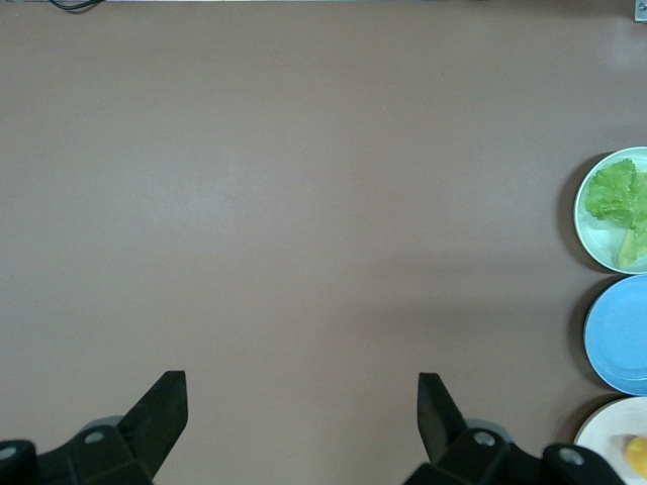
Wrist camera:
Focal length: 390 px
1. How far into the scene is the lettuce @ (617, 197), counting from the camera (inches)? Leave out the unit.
24.0
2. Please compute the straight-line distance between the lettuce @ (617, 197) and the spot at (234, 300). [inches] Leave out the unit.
24.9
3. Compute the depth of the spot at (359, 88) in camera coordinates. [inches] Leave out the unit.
24.6
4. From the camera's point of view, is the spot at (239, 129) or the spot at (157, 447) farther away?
spot at (239, 129)
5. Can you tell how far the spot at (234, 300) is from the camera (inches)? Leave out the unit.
25.4
